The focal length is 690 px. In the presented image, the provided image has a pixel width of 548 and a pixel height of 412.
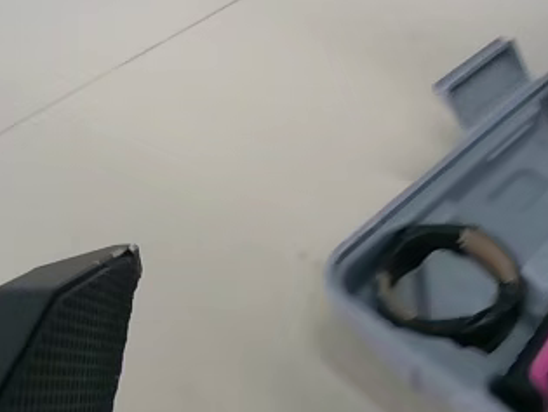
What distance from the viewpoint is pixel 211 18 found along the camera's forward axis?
0.35 metres

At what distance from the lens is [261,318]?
0.667 ft

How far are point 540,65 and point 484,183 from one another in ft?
0.29

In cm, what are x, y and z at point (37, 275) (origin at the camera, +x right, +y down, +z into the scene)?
(-2.8, 0.8, 8.4)

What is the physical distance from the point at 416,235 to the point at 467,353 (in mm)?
41

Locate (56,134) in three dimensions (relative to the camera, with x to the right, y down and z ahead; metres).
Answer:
(-0.093, -0.031, 0.300)

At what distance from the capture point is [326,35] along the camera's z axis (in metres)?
0.32

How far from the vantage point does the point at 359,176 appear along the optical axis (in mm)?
243

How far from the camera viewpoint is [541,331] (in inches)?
6.76

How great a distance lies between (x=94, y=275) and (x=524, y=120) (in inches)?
7.30

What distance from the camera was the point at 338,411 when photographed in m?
0.18

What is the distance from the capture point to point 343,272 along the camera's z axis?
0.660 ft

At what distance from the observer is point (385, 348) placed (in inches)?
7.23

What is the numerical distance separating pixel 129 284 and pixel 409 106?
191 millimetres

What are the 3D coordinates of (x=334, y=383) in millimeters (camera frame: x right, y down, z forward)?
(16, 48, 184)

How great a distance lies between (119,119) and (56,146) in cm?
2.8

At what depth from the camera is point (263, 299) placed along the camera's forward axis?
0.684ft
